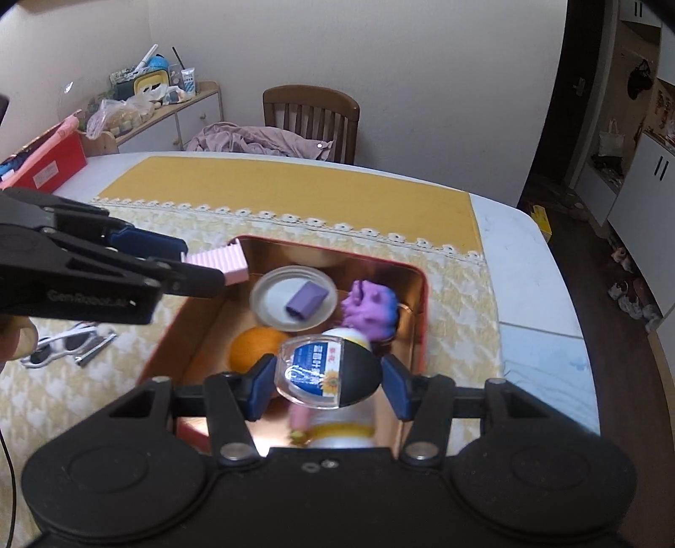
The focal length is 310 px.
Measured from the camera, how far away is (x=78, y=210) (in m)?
0.15

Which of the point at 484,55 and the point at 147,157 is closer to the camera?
the point at 147,157

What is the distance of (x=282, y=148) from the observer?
0.97m

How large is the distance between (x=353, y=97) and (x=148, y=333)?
1.09 meters

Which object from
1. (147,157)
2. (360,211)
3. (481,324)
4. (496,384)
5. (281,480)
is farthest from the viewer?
(147,157)

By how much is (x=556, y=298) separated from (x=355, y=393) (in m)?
0.35

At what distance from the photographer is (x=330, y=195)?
458mm

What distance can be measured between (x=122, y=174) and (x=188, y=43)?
87.1 centimetres

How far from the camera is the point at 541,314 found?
0.32m

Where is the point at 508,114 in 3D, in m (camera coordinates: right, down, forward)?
(0.660, -0.642, 0.897)

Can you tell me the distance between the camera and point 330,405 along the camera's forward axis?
0.13 meters

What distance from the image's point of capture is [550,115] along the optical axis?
1936mm

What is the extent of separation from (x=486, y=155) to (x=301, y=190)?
0.95 m

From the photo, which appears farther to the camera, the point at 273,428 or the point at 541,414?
the point at 273,428

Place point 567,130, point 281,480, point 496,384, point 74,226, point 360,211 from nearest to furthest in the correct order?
1. point 281,480
2. point 496,384
3. point 74,226
4. point 360,211
5. point 567,130

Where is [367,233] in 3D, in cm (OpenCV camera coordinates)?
(4.7, -7.0, 39.6)

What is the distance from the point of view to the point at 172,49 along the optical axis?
87.9cm

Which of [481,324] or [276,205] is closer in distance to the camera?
[481,324]

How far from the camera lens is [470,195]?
0.49 meters

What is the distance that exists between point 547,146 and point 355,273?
2970 millimetres

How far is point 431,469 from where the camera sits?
0.05 m

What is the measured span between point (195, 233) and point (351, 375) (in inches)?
13.32

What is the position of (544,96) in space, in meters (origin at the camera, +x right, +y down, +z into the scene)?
(0.785, -0.706, 0.791)
